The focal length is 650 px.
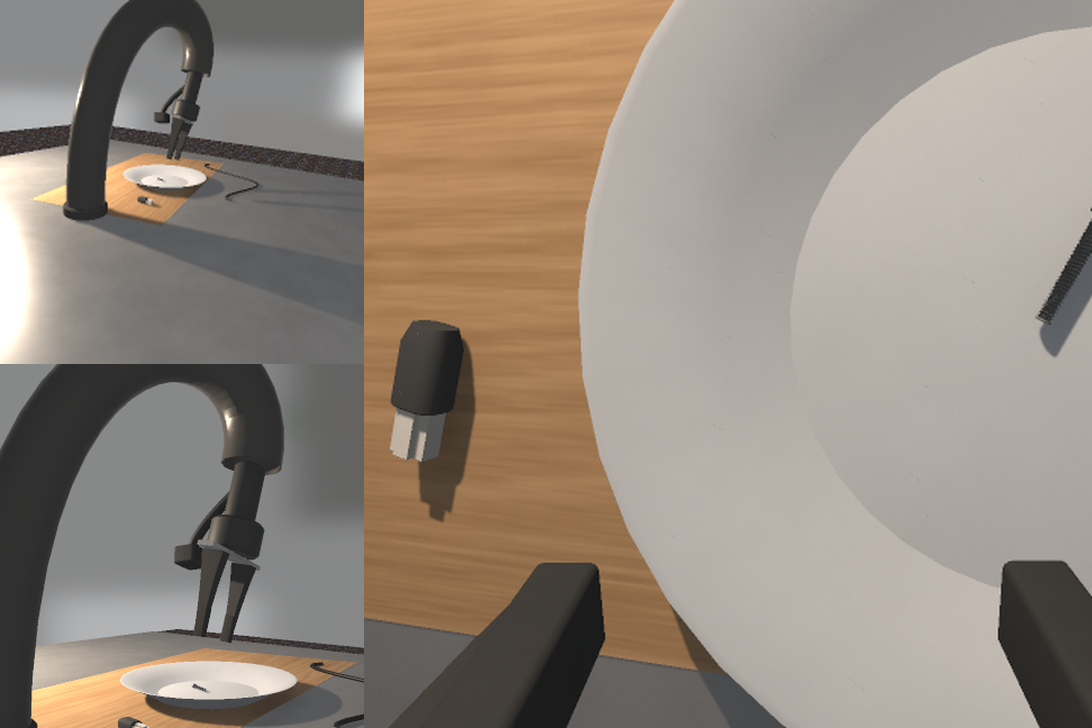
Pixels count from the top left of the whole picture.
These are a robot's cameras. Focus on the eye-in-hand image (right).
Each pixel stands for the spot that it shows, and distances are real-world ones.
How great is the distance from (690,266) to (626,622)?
0.354 feet

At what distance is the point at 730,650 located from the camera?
162 mm

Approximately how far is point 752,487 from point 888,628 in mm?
49

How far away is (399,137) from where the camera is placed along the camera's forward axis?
20.6cm

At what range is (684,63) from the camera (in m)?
0.153

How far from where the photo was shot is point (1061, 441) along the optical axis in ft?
0.490

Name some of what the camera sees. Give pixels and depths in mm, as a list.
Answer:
- plug [425, 388]: 195 mm
- bolt [1081, 252]: 140 mm
- plate [963, 432]: 156 mm

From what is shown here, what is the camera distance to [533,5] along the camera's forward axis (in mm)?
187

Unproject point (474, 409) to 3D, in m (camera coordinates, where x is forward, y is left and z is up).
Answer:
(0.207, 0.077, -0.014)

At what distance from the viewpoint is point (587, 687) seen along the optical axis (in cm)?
20.4

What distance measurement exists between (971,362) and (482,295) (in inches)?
5.57

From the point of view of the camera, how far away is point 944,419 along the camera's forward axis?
0.158 m

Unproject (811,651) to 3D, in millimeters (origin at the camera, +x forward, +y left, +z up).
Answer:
(161, -21, -71)

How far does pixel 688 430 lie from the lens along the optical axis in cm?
16.8
